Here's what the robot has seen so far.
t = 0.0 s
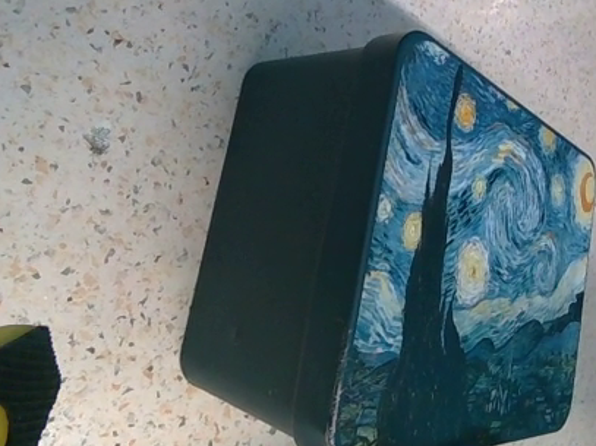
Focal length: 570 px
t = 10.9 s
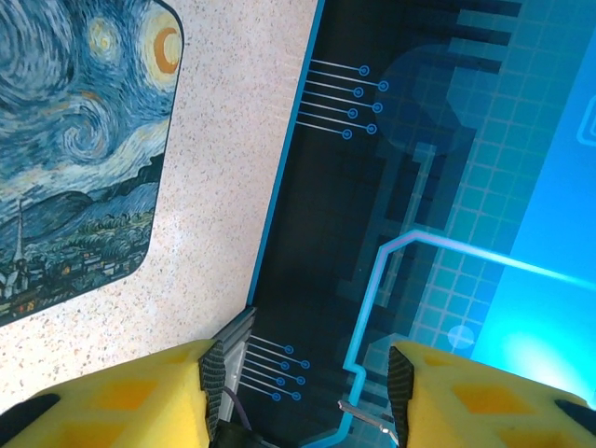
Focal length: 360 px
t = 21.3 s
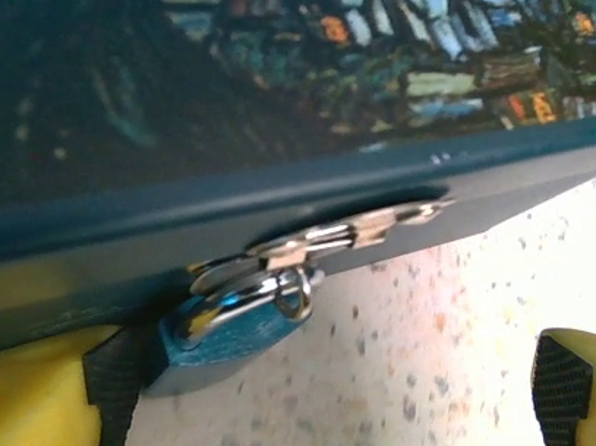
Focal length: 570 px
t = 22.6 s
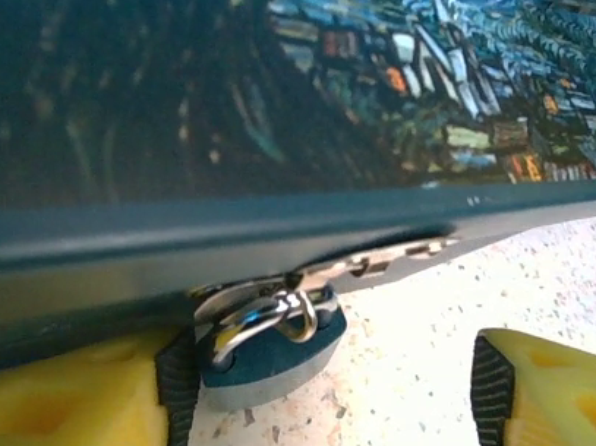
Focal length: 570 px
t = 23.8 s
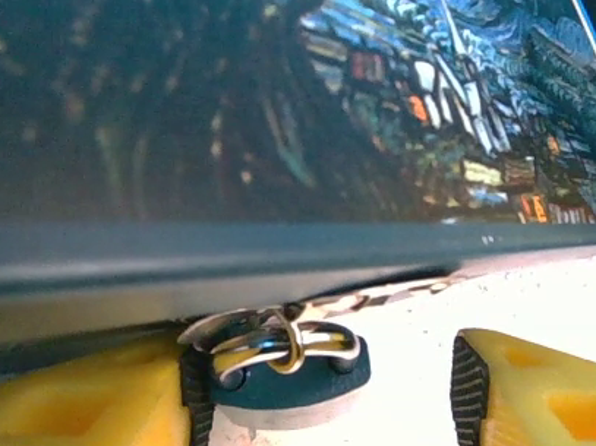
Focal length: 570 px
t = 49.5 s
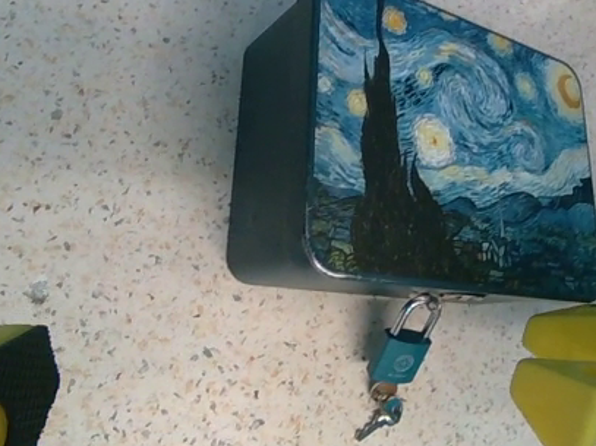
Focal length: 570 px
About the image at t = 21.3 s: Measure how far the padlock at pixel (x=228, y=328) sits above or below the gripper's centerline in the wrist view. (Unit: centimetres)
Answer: 1 up
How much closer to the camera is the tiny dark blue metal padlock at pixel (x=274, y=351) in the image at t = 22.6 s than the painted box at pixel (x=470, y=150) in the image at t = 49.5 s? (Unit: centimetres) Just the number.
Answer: 16
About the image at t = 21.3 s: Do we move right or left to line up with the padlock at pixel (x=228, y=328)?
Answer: left
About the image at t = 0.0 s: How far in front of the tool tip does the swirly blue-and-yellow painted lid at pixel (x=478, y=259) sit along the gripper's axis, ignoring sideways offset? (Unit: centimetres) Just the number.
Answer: 9
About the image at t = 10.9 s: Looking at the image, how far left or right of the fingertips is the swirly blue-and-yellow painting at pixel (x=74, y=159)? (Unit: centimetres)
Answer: 8 left
